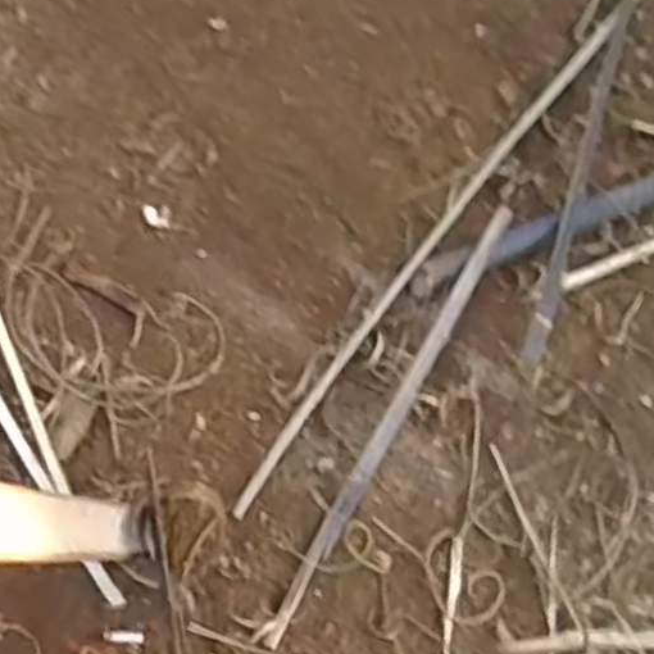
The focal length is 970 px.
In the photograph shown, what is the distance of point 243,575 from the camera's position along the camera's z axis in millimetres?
795

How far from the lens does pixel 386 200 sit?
0.996 metres

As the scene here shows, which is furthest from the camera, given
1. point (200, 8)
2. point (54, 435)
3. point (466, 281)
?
point (200, 8)

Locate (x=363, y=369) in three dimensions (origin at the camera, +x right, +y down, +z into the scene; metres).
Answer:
(0.032, 0.040, 0.901)

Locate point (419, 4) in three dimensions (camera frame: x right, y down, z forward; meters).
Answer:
(0.097, -0.346, 1.111)

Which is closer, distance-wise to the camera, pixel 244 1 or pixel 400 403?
pixel 400 403

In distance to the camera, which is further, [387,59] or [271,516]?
[387,59]

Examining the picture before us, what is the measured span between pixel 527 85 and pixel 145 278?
18.13 inches

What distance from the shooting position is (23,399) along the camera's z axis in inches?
32.69

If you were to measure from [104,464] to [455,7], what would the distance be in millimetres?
640

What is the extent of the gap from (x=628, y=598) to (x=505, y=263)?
13.00 inches

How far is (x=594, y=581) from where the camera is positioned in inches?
33.22

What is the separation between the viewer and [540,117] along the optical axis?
1.052m

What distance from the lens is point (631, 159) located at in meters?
1.043

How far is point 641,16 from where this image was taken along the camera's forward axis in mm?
1130

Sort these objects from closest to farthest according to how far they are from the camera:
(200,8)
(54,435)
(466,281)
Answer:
(54,435)
(466,281)
(200,8)

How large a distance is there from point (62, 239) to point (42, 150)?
4.37 inches

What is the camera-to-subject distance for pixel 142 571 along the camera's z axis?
78.9 centimetres

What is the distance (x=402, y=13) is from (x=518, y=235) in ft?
0.989

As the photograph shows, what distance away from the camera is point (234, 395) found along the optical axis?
34.55 inches

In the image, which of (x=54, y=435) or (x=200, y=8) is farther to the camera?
(x=200, y=8)

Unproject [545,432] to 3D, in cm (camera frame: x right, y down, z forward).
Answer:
(19.8, 9.8, 91.0)

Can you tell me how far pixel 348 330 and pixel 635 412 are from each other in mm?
271
